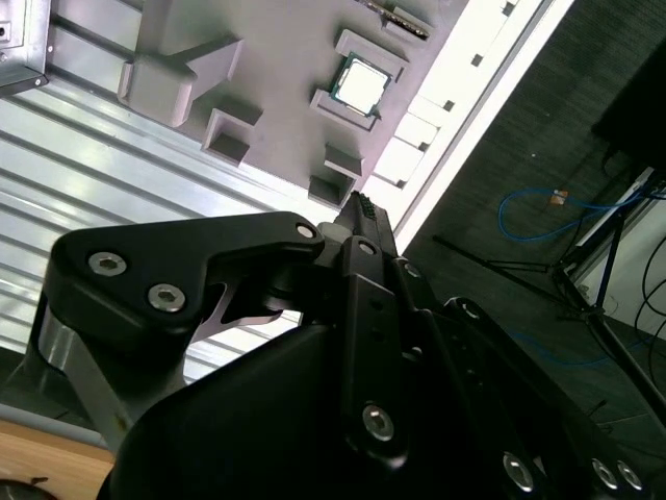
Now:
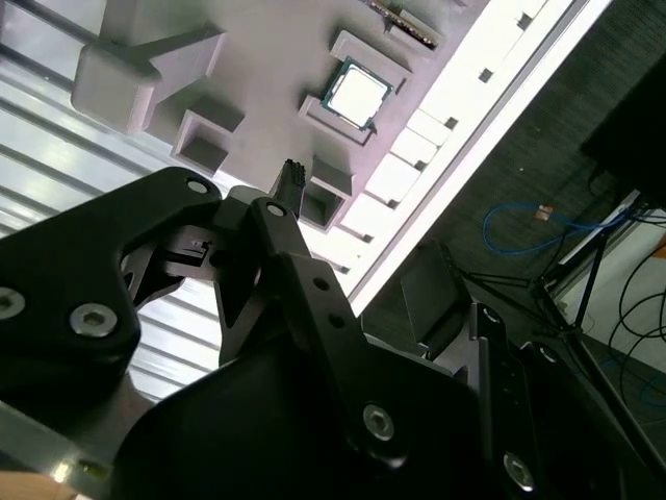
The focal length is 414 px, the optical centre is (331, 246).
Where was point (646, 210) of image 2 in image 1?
[663, 188]
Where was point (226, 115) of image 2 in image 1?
[247, 111]
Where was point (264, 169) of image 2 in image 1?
[281, 159]
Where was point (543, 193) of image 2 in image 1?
[557, 177]
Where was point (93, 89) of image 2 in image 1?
[144, 89]
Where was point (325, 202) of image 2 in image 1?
[338, 185]
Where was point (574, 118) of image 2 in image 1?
[583, 100]
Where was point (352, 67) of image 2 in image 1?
[355, 61]
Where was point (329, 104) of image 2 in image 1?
[337, 96]
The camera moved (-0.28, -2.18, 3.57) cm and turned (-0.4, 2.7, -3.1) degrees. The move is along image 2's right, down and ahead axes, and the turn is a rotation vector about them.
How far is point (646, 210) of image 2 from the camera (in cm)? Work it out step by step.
In image 1: (663, 188)
Lens distortion: small
With the camera's turn undone = (663, 188) rotated by (0.4, -2.7, 3.1) degrees = (635, 204)
Parallax in x = 635 - 646 = -11 px
Pixels from centre = 635 - 331 = 304 px
Depth = (focal length * move right - pixels from centre * move ahead) / parallax = (414 * (-0.28) - 304 * 3.57) / (-11) = (-115.92 - 1085.28) / (-11) = -1201.2 / (-11) = 109.2 cm
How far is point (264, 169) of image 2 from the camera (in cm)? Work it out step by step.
In image 1: (281, 159)
Lens distortion: small
With the camera's turn undone = (281, 159) rotated by (0.4, -2.7, 3.1) degrees = (266, 152)
Parallax in y = 152 - 169 = -17 px
Pixels from centre = 152 - 246 = -94 px
Depth = (focal length * move down - pixels from centre * move ahead) / parallax = (414 * (-2.18) - (-94) * 3.57) / (-17) = (-902.52 - (-335.58)) / (-17) = -566.94 / (-17) = 33.3 cm
